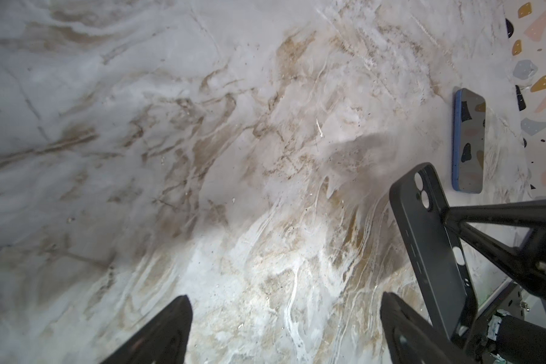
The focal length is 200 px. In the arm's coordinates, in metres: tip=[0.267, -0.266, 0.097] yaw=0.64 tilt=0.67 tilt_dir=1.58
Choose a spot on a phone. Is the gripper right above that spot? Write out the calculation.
Phone: at (470, 102)
Spot straight below the gripper: (240, 261)
Offset right in the picture ≈ 0.345 m
Offset up in the picture ≈ 0.188 m
Picture right, in the arm's axes = (cos(yaw), sin(yaw)) = (cos(0.64), sin(0.64)) = (0.802, 0.597)
Picture up, in the arm's axes = (-sin(yaw), cos(yaw)) = (-0.597, 0.802)
Move = offset right * picture right + offset up * picture up = 0.345 * (0.802, 0.597) + 0.188 * (-0.597, 0.802) = (0.164, 0.357) m
Target = tip + move = (0.267, -0.266) + (0.164, 0.357) = (0.431, 0.091) m
Distance to move = sqrt(0.164^2 + 0.357^2) = 0.393 m
Lined up (within 0.02 m)? 0.393 >= 0.02, so no
